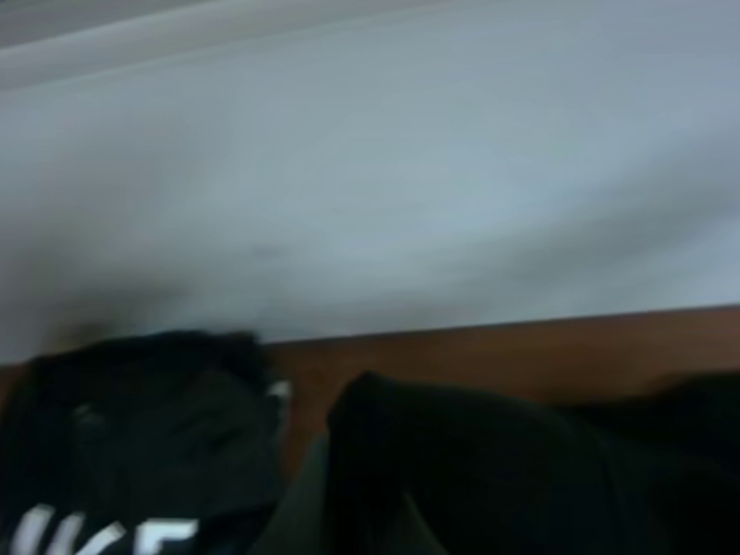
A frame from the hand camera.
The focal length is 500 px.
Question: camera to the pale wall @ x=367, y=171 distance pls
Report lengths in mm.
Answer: That's 351 millimeters.

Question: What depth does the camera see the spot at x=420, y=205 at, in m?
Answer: Roughly 0.383 meters from the viewpoint.

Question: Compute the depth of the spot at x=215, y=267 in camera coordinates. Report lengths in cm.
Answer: The spot at x=215, y=267 sits about 44.9 centimeters away.

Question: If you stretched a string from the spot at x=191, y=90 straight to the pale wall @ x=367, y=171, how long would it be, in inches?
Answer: The distance is about 4.9 inches.

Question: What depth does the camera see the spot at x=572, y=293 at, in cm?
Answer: Its depth is about 49.5 centimeters.

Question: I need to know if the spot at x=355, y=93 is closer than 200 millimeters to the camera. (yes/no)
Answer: No

